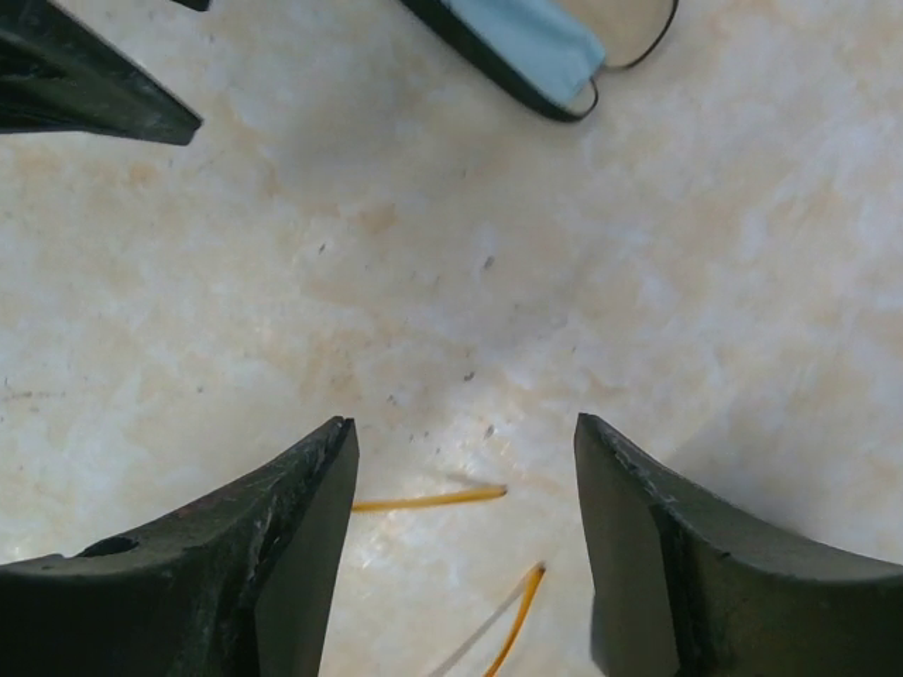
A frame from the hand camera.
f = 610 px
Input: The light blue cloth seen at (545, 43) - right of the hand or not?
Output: yes
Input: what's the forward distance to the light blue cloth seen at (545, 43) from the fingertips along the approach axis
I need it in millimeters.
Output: 203
